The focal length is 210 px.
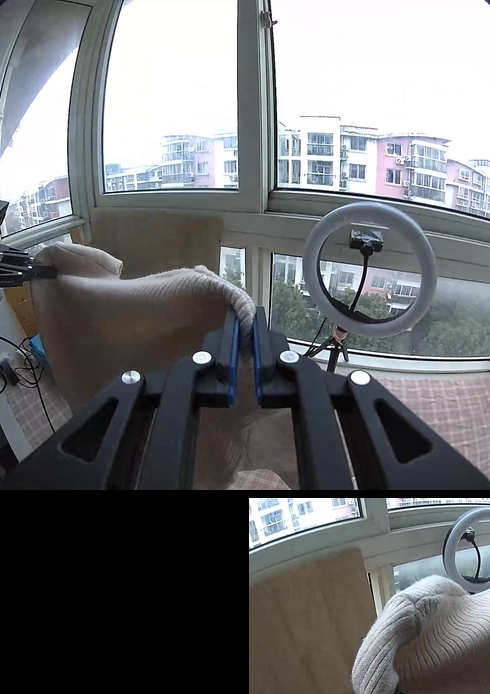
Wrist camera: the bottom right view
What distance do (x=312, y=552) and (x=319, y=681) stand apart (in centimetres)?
31.2

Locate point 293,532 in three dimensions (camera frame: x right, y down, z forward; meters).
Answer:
(-0.177, -0.150, 0.437)

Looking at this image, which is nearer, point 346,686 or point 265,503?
point 265,503

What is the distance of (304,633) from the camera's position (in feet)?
1.456

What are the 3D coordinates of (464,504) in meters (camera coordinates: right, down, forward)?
(0.314, -0.320, 0.590)

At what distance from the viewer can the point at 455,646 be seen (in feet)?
0.348

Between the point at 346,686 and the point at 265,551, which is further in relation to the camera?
the point at 346,686

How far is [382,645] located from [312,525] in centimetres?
43.2

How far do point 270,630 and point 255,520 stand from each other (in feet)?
0.830

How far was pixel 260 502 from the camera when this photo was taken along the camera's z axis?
0.381m

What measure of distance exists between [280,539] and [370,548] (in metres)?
0.209

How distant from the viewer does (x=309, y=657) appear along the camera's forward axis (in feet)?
1.499

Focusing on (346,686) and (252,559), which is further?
(346,686)

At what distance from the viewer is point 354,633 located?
48.3 cm

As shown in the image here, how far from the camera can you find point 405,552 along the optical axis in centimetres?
53.0

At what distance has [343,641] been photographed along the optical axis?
477mm

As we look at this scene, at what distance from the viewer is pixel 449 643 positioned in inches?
4.18

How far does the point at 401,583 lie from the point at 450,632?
559 mm

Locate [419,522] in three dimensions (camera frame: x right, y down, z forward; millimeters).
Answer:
(133, -205, 526)

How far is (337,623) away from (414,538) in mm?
295

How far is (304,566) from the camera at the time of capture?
16.41 inches
